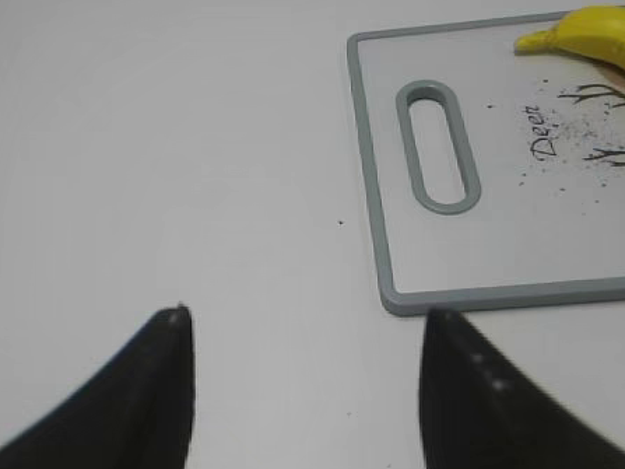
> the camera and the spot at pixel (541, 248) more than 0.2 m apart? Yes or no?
yes
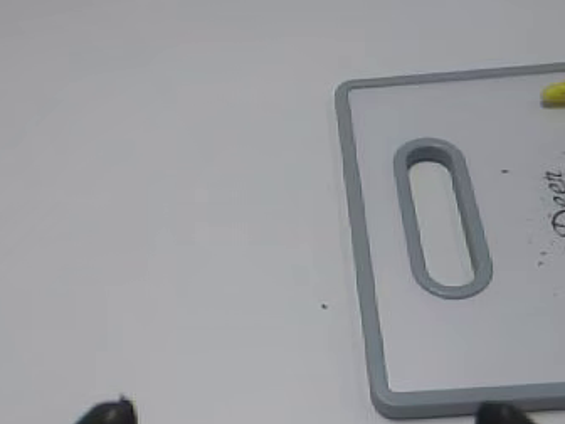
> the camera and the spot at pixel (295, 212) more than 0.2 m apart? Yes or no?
yes
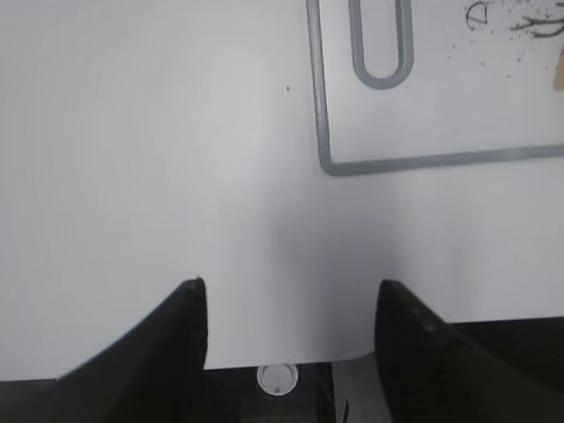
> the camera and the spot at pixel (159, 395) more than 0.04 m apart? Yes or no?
yes
